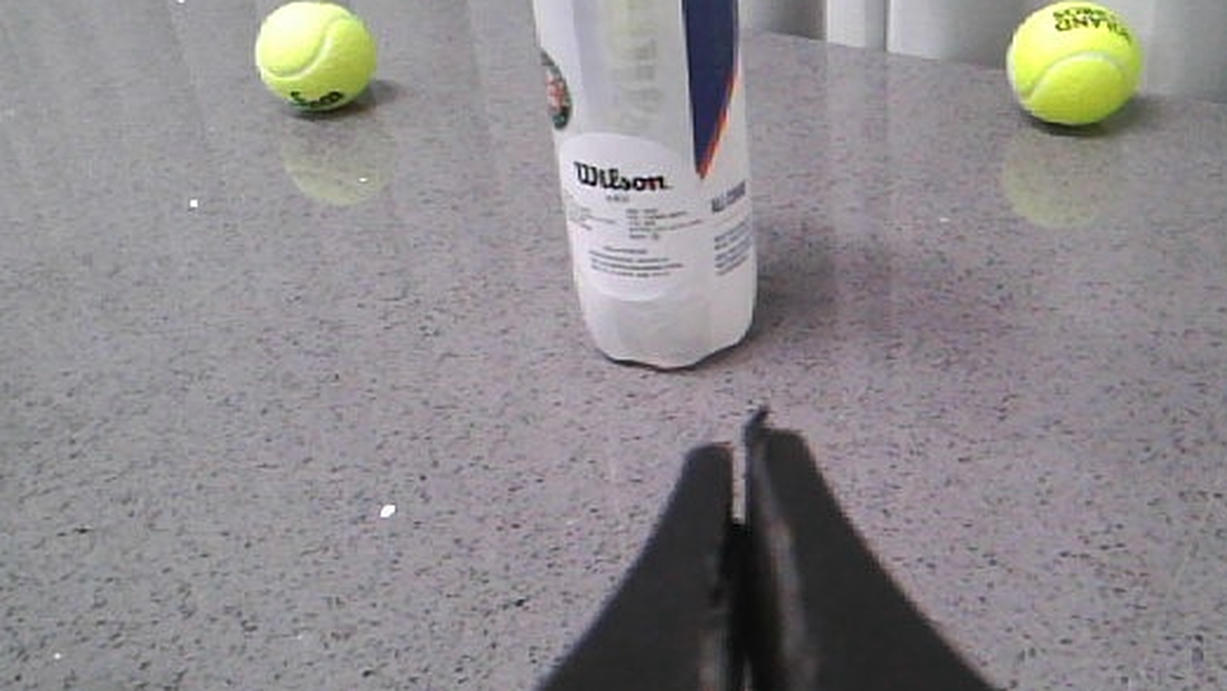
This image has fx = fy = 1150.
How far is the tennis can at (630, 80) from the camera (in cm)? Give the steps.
Physical span ≈ 6.9 cm
Edges: (548, 93), (741, 64)
Apparent span = √((741 - 548)² + (93 - 64)²) = 195 px
Distance = focal length × physical span / apparent span = 1150 × 6.9 / 195 = 40.7 cm
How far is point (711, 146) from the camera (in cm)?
41.2
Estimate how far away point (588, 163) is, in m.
0.412
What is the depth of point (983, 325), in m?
0.472
